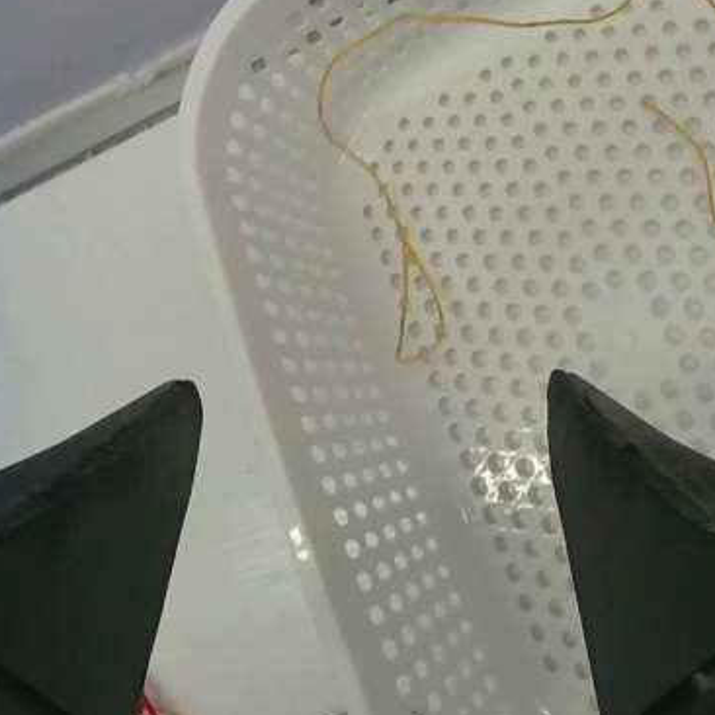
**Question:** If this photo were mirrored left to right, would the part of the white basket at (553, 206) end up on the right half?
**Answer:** no

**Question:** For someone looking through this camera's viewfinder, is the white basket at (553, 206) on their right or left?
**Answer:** right

